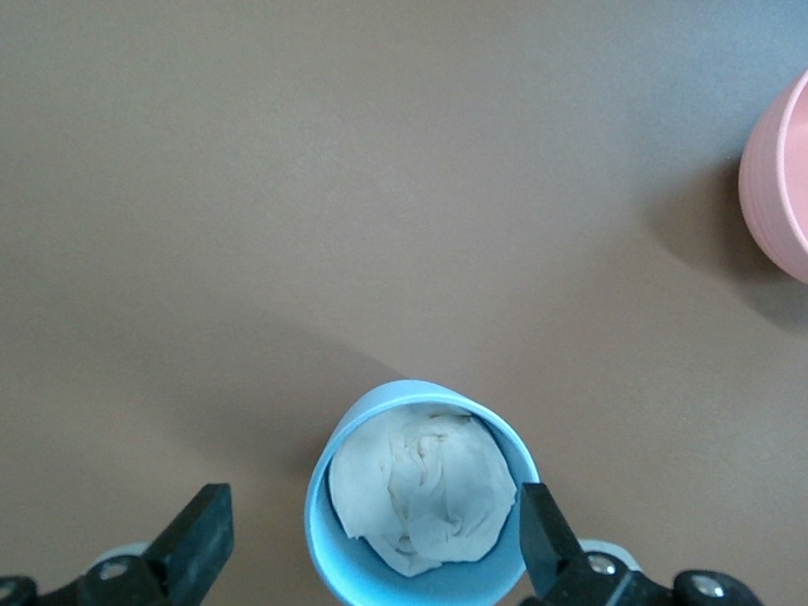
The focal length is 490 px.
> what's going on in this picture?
a robot's dark gripper jaws are around a blue cup with a crumpled white wad inside, and part of a pink cup shows on the right of a plain greyish-brown surface.
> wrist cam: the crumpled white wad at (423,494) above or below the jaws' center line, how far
Measured in the wrist cam image, the crumpled white wad at (423,494)'s vertical distance from the end effector's aim line is 0.4 inches down.
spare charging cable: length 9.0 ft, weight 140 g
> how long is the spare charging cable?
9.0 ft
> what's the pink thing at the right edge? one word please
cup
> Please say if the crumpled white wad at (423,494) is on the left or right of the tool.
Relative to the gripper, the crumpled white wad at (423,494) is on the right.
